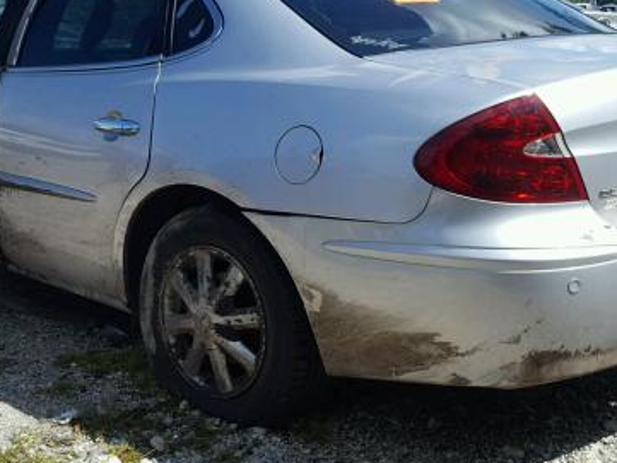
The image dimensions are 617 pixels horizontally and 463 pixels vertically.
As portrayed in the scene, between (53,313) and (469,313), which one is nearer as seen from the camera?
(469,313)

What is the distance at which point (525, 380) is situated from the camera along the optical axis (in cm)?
310

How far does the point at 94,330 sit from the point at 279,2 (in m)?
1.84

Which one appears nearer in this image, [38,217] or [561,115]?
[561,115]

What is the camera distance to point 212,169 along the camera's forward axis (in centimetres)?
346

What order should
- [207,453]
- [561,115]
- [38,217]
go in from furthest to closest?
[38,217]
[207,453]
[561,115]

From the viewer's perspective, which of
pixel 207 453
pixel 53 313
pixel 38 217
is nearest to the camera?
pixel 207 453

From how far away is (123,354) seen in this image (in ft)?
14.5

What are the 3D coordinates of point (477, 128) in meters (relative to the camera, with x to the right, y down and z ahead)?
(0.44, -0.27, 2.97)

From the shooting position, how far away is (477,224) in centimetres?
298

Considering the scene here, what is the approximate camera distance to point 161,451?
3533 millimetres

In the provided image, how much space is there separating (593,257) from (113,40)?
6.49 ft

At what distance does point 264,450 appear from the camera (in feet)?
11.5

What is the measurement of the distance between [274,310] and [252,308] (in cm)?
15

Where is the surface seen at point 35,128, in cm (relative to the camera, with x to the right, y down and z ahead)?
(-102, -38, 419)

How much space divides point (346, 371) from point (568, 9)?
186 cm

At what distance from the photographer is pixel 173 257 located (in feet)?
12.1

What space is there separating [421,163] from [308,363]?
78 centimetres

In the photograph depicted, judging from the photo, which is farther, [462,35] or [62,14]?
[62,14]

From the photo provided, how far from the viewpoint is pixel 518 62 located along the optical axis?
3266mm

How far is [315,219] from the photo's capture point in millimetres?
3208

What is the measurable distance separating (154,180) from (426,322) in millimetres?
1096

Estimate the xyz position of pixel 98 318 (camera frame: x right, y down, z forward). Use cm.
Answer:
(-92, 38, 497)
